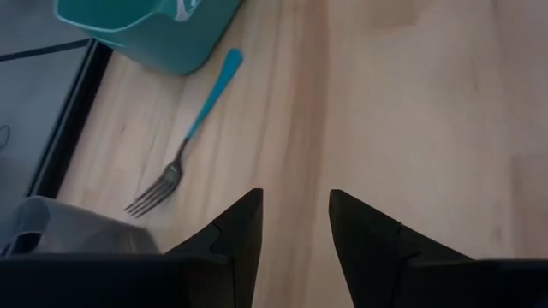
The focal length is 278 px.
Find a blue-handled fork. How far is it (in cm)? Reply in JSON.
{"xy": [184, 146], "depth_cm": 24.3}
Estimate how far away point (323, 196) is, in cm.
18.9
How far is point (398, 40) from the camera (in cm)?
20.8
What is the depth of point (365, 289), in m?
0.08
